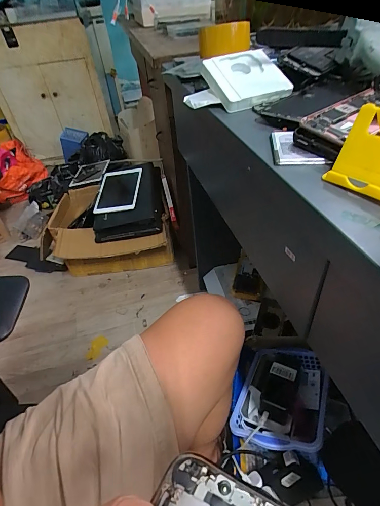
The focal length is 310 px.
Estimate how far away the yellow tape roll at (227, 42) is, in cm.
53.3
